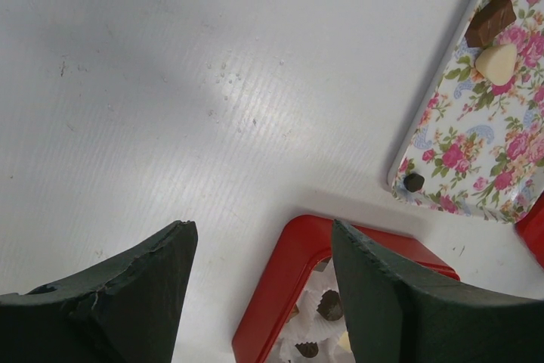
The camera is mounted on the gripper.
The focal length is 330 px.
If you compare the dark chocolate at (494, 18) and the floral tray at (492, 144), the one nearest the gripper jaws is the dark chocolate.
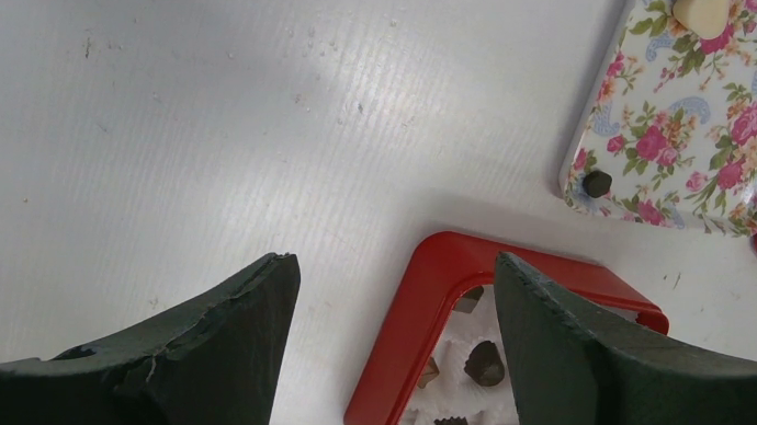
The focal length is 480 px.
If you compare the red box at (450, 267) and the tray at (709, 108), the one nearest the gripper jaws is the red box.
